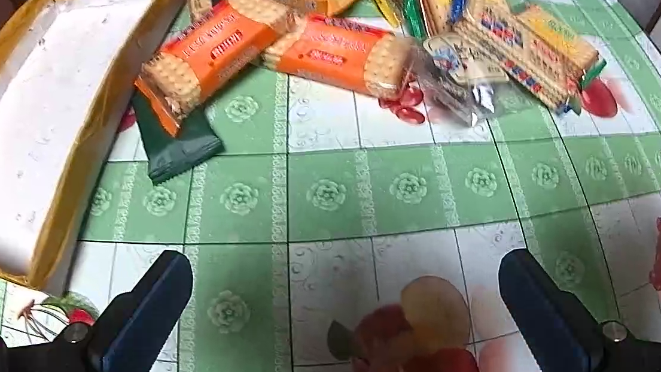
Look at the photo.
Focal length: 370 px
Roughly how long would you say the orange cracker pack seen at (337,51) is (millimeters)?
About 93 millimeters.
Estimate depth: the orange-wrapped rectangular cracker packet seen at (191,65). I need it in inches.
8.7 inches from the camera.
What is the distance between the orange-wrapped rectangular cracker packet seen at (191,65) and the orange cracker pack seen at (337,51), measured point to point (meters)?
About 0.100 meters.
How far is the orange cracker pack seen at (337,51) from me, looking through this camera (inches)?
The depth is 9.8 inches.
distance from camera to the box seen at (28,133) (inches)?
Close to 8.7 inches.
